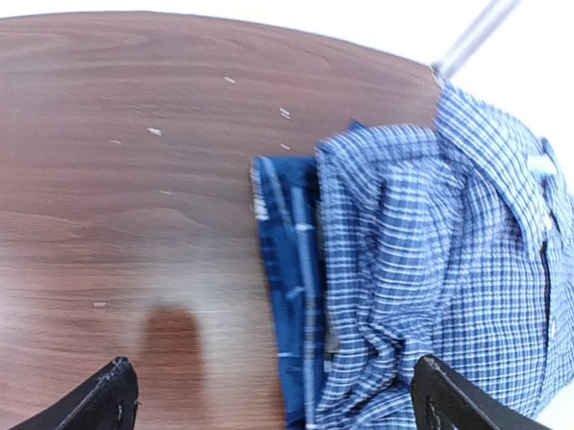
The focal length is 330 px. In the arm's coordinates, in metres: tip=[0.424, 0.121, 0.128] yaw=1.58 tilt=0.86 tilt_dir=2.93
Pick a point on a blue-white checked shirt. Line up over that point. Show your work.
Blue-white checked shirt: pixel (421, 248)
Where the gripper would land: (233, 363)
Gap right in the picture ≈ 0.077 m
Gap up in the picture ≈ 0.052 m
Picture right, in the arm's axes = (cos(yaw), sin(yaw)) = (cos(1.58), sin(1.58)) = (-0.009, 1.000)
Picture up, in the arm's axes = (-sin(yaw), cos(yaw)) = (-1.000, -0.009)
Move = gap right × picture right + gap up × picture up = 0.077 × (-0.009, 1.000) + 0.052 × (-1.000, -0.009) = (-0.053, 0.077) m
Goal = tip + move = (0.424, 0.121) + (-0.053, 0.077) = (0.371, 0.198) m
Distance to move = √((-0.053)² + 0.077²) = 0.093 m
Lined up before moving (within 0.02 m)? 0.093 ≥ 0.02, so no
